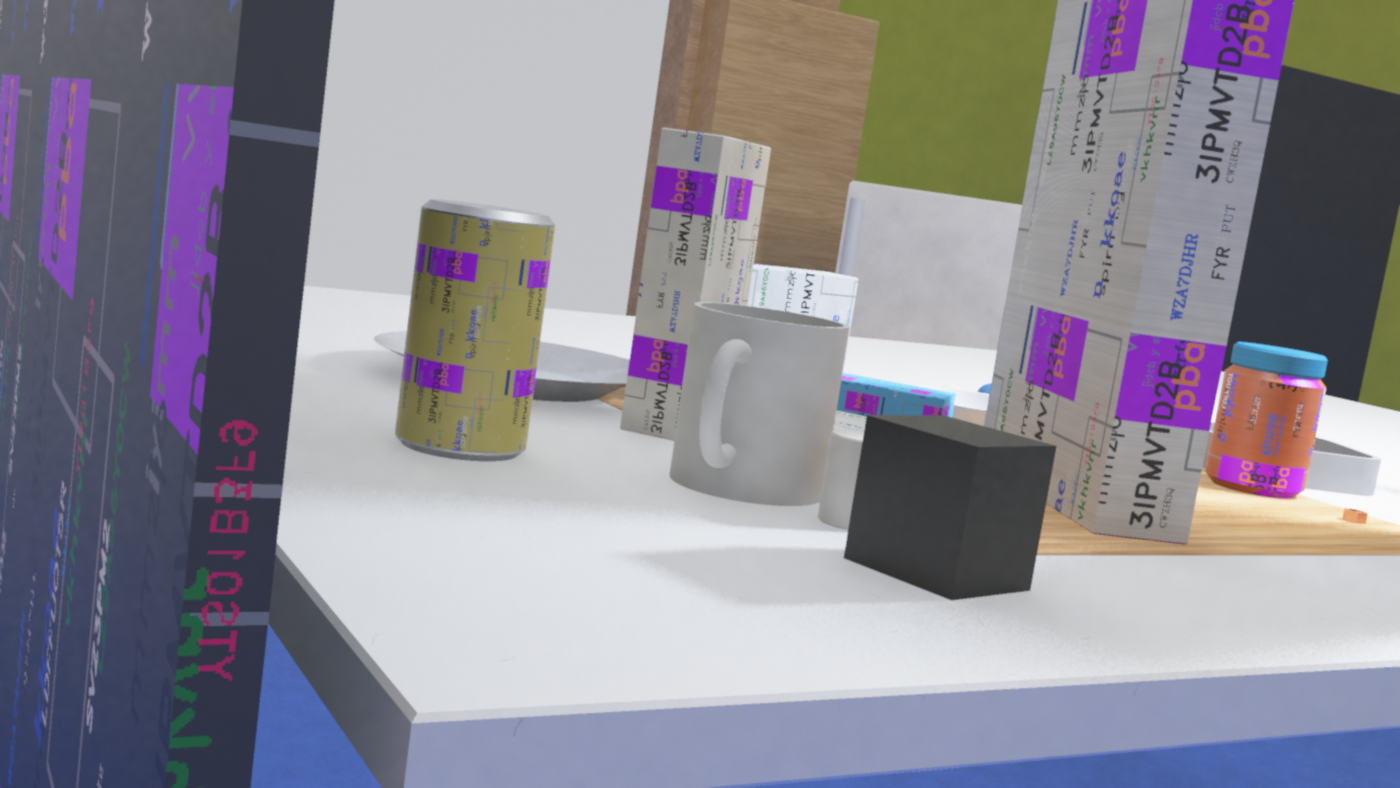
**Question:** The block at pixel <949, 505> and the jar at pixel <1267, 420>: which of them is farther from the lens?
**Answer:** The jar.

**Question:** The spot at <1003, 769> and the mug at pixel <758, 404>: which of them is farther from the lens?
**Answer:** The spot at <1003, 769>.

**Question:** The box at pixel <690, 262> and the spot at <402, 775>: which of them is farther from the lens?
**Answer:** The box at pixel <690, 262>.

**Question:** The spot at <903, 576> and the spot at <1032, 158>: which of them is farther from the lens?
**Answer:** The spot at <1032, 158>.

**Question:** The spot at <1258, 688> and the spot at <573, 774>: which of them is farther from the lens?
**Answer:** The spot at <1258, 688>.

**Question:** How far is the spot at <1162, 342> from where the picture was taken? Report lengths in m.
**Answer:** 0.740 m.

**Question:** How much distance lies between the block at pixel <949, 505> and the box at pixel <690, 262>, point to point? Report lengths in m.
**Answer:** 0.297 m.

